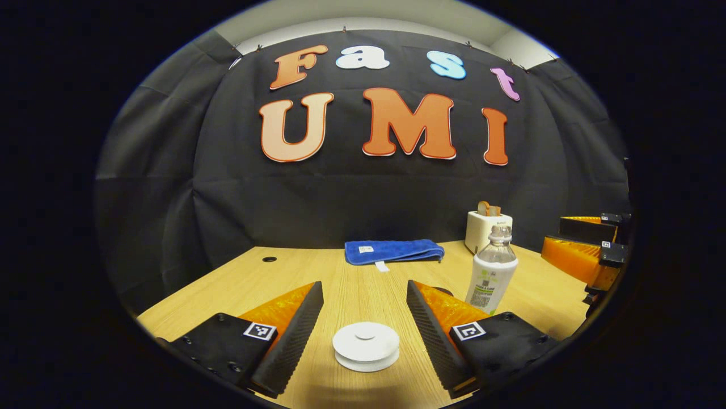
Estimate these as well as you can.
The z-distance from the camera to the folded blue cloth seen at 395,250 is 0.652 metres.
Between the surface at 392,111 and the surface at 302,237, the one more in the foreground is the surface at 392,111.
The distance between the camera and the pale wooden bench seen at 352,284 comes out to 0.465 metres.
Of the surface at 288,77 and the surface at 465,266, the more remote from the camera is the surface at 288,77.
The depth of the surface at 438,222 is 0.688 metres.
